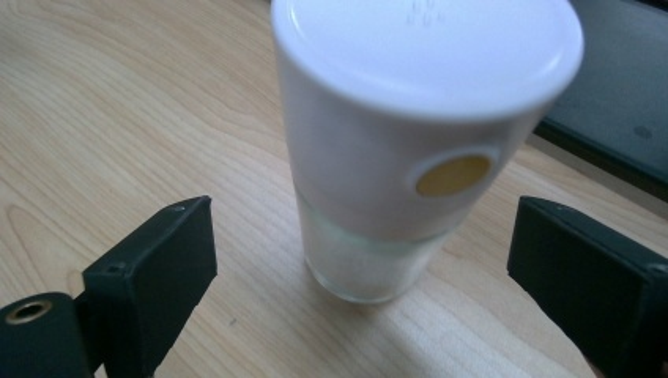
How far into the scene is point x=498, y=361, counting from the camera in m? Format: JSON
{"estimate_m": 0.150}

Let me know how far beyond point x=473, y=235 point x=601, y=57 sits along the viewing direction. [m] Format: JSON
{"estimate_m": 0.065}

Could you estimate how far point x=530, y=221 is from the camera in m? Format: JSON
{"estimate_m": 0.086}

Quick one: point x=627, y=185 or point x=74, y=79, which is farther out from the camera? Format: JSON
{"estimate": "point x=74, y=79"}

Checking: how far is point x=152, y=24 from my camera right now in m? Format: JSON
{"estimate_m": 0.274}

Report the point-to-point distance between point x=152, y=24 and point x=627, y=185. [m] Format: JSON
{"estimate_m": 0.354}

